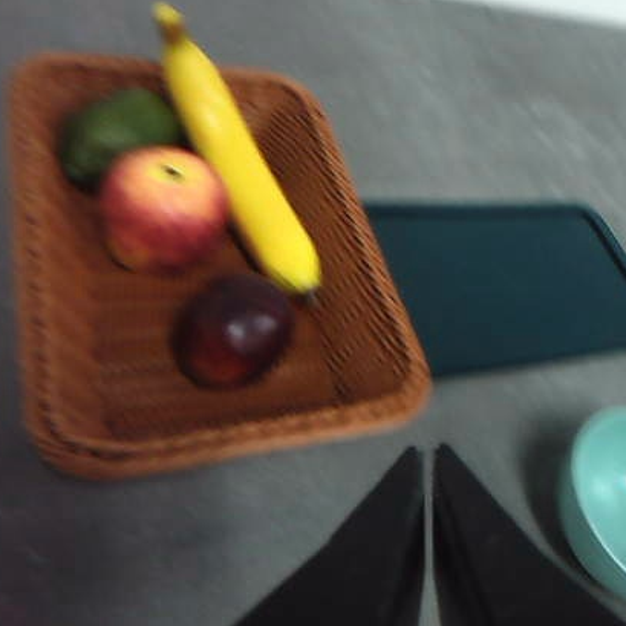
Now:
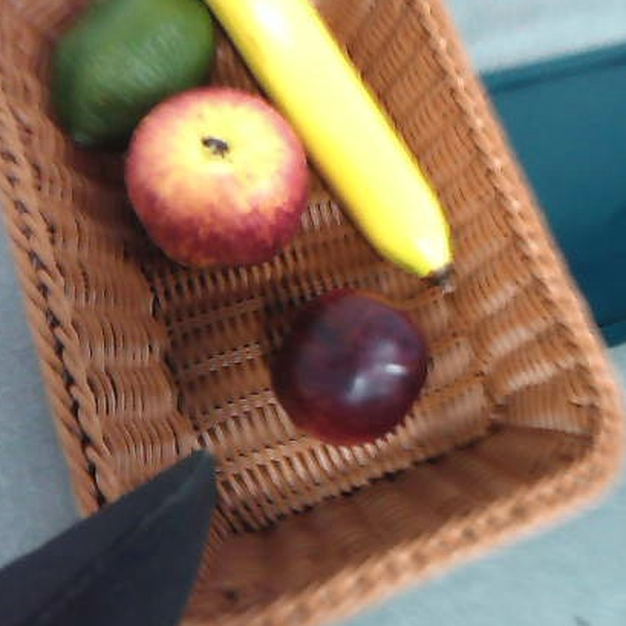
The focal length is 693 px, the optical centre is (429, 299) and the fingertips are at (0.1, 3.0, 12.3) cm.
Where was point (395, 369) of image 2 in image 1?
[263, 321]
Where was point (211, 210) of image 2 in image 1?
[158, 208]
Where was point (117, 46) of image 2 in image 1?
[112, 119]
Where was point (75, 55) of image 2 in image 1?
[82, 122]
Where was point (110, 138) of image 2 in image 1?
[92, 176]
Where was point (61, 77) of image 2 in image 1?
[69, 134]
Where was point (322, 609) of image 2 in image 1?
[185, 452]
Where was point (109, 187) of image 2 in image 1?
[81, 213]
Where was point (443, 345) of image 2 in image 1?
[307, 352]
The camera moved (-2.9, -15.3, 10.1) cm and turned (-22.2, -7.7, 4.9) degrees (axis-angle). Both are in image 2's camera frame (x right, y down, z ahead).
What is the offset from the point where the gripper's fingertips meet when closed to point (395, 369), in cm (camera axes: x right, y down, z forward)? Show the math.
In image 1: (263, 321)
Lens distortion: small
With the camera's turn undone = (263, 321) rotated by (22.2, 7.7, -4.9) degrees = (344, 55)
Shift in y = 55 - 369 = -314 px
Pixels from centre = 55 - 299 = -244 px
Depth = (focal length * move down - pixels from centre * move ahead) / shift = (693 * (-15.3) - (-244) * 10.1) / (-314) = (-10602.9 - (-2464.4)) / (-314) = -8138.5 / (-314) = 25.9 cm
Right of the camera = (x - centre x) * depth / focal length = (395 - 429) * 25.9 / 693 = -1.3 cm
Down from the camera = (y - centre y) * depth / focal length = (369 - 299) * 25.9 / 693 = 2.6 cm
Offset = (right, down, depth) - fingertips = (-1.3, 2.6, 25.9) - (0.1, 3.0, 12.3) = (-1.4, -0.4, 13.6) cm
Would the fingertips close on that exact spot? no
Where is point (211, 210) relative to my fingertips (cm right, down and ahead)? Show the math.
In image 1: (158, 208)
Lens distortion: small
With the camera's turn undone = (158, 208) rotated by (22.2, 7.7, -4.9) degrees = (215, -61)
Shift in y = -61 - 210 = -271 px
Pixels from centre = -61 - 299 = -360 px
Depth = (focal length * move down - pixels from centre * move ahead) / shift = (693 * (-15.3) - (-360) * 10.1) / (-271) = (-10602.9 - (-3636)) / (-271) = -6966.9 / (-271) = 25.7 cm
Right of the camera = (x - centre x) * depth / focal length = (211 - 429) * 25.7 / 693 = -8.1 cm
Down from the camera = (y - centre y) * depth / focal length = (210 - 299) * 25.7 / 693 = -3.3 cm
Offset = (right, down, depth) - fingertips = (-8.1, -3.3, 25.7) - (0.1, 3.0, 12.3) = (-8.2, -6.3, 13.4) cm
Would the fingertips close on that exact spot? no
